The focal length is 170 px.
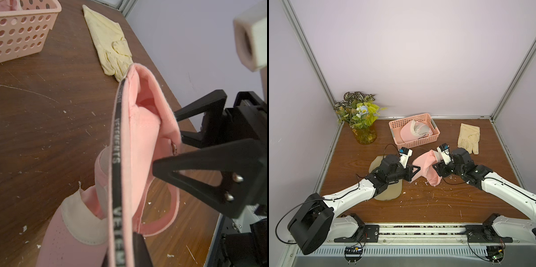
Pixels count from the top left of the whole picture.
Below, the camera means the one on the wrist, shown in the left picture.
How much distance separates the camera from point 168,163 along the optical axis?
0.464ft

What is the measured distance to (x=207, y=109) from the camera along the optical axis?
6.99 inches

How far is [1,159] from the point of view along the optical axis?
0.19 meters

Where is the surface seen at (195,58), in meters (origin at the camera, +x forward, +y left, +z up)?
(0.602, -0.207, 0.235)

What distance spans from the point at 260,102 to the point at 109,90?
0.29 meters

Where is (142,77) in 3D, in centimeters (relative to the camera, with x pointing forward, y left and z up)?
(13.6, -0.6, 4.1)

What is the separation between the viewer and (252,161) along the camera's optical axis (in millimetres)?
116

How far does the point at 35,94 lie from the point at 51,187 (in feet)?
0.47

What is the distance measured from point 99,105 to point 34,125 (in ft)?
0.46

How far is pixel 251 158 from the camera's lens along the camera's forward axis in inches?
4.59

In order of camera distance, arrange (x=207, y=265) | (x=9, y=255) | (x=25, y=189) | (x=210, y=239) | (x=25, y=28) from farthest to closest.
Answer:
(x=210, y=239) → (x=207, y=265) → (x=25, y=28) → (x=25, y=189) → (x=9, y=255)

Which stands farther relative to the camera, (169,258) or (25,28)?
(169,258)

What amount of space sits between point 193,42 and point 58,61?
46.3cm

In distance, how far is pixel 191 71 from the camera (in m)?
0.62

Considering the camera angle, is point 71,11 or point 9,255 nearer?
point 9,255

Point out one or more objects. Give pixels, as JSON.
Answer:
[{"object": "black lettered tape", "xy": [116, 162]}]

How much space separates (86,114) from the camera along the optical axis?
0.31 meters

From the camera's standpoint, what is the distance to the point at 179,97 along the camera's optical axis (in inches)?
25.90
